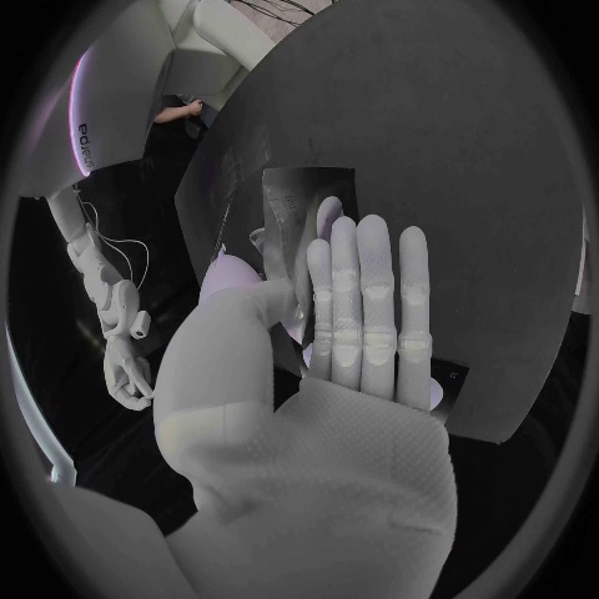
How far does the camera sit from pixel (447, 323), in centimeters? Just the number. 18.0
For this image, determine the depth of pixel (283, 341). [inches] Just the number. 17.2
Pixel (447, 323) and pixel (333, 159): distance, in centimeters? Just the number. 24.4
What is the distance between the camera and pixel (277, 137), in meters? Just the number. 0.240
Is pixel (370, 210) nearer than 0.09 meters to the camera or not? no
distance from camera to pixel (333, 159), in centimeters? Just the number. 20.5
